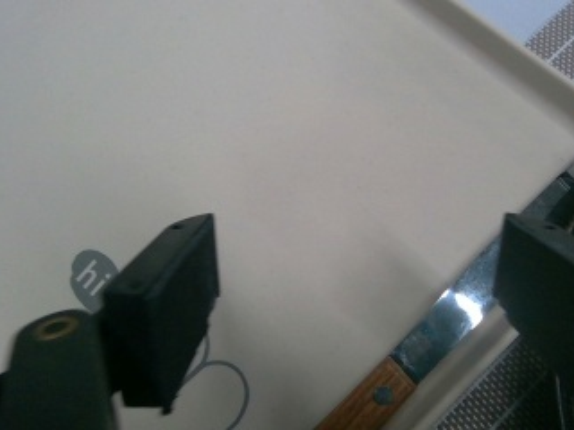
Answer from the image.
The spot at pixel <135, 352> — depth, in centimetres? Estimated at 6.8 cm.
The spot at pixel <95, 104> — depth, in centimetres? Estimated at 18.1 cm.
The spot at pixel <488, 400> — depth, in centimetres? Estimated at 12.4 cm.
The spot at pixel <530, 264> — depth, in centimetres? Estimated at 8.0 cm.
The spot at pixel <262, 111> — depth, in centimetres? Estimated at 16.6 cm.
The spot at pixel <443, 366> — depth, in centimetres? Estimated at 12.8 cm.
